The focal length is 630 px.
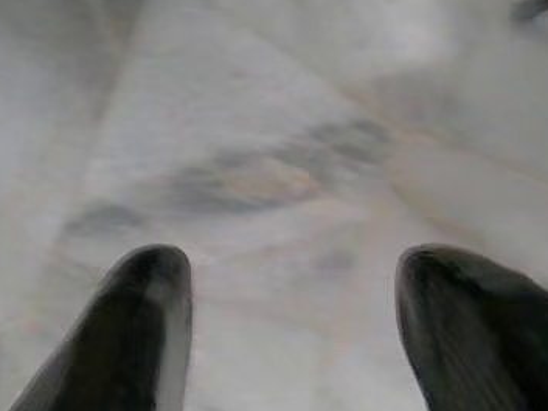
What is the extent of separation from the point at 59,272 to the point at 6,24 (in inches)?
13.22

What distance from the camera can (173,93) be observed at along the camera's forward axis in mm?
736

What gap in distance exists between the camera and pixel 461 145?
82.5 centimetres

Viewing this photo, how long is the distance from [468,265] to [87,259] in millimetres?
633

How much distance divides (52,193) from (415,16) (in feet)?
1.684

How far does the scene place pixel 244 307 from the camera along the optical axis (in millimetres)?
688

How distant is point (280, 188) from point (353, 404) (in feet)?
0.820

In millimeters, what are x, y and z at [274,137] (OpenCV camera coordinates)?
(-2, -78, 737)

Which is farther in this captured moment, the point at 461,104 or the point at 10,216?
the point at 461,104

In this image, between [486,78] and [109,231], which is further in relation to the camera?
[486,78]

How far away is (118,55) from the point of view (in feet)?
2.470

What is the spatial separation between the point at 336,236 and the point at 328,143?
11.1 cm

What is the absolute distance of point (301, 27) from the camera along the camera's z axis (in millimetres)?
791

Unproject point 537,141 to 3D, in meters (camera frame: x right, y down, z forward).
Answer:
(0.342, -0.082, 0.870)

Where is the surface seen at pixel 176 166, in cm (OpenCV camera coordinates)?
(-11.1, -4.4, 71.1)

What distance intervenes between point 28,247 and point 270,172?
0.924ft

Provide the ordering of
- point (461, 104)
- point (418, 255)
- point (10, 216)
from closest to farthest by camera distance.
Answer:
point (418, 255) → point (10, 216) → point (461, 104)

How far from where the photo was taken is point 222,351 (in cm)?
67.5

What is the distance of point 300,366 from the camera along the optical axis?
686mm

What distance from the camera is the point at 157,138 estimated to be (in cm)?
71.8

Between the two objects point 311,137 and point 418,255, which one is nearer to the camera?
point 418,255

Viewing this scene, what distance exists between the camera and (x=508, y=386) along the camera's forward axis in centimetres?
6.7

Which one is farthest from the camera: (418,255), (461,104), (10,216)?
(461,104)
